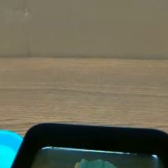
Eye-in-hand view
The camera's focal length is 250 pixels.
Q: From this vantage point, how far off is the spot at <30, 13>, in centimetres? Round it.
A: The depth is 59 centimetres.
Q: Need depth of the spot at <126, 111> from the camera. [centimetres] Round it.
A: Close to 44 centimetres.
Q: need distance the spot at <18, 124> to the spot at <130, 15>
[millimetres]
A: They're about 355 millimetres apart.
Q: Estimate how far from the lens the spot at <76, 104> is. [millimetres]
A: Looks like 461 millimetres.
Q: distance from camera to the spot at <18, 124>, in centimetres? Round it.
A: Close to 41 centimetres.
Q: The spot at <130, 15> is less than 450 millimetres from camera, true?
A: no
